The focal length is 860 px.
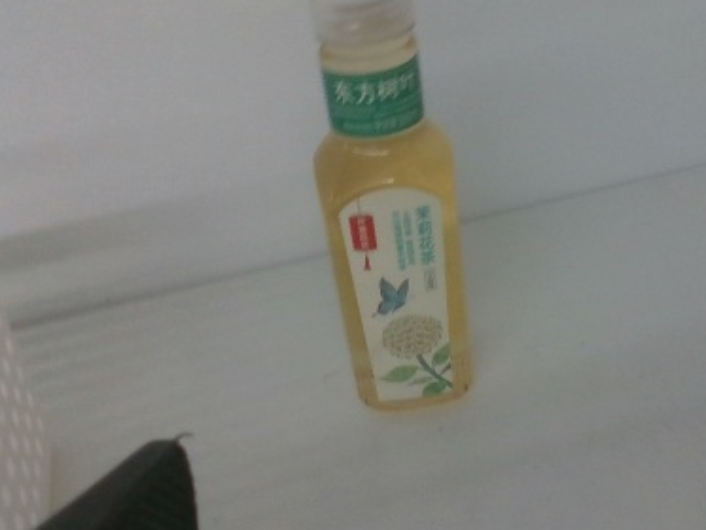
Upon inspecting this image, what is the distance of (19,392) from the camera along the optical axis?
1.319 feet

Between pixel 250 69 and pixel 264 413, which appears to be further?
pixel 250 69

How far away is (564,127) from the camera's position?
1.787 ft

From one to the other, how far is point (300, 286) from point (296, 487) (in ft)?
0.527

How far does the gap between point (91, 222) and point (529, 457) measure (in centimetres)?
29.3

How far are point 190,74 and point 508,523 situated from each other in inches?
11.49

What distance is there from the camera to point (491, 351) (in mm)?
459

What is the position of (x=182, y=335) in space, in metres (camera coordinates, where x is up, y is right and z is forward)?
(-0.042, -0.099, 0.513)

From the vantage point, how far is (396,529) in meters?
0.372

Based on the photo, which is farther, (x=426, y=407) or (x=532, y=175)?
(x=532, y=175)

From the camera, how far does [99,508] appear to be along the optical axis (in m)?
0.098

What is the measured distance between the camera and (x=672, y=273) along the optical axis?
1.595ft

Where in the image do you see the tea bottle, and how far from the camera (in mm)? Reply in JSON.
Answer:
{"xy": [390, 239], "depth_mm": 375}

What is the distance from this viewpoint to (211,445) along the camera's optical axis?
434 mm

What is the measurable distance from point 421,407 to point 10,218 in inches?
10.40

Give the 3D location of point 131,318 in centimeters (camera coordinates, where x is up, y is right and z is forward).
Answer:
(-3.3, -13.4, 53.5)

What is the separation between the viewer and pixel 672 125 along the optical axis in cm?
55.7

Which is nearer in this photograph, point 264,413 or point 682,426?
point 682,426
